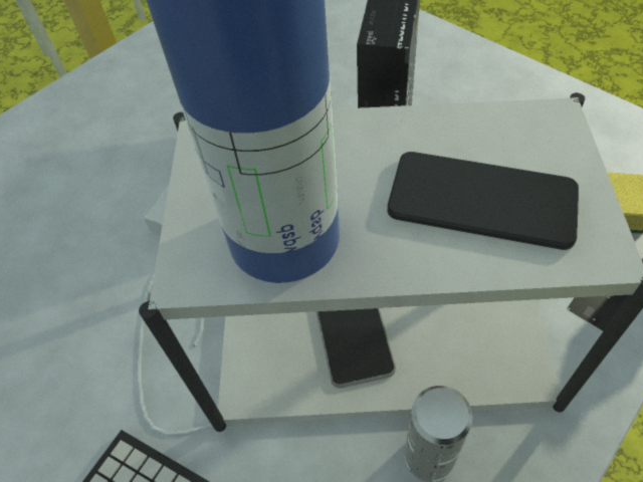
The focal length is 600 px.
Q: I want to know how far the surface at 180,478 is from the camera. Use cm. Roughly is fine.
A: Approx. 61 centimetres
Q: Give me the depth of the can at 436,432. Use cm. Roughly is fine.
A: Approx. 50 centimetres
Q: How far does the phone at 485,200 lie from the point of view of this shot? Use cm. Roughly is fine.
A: Approx. 47 centimetres
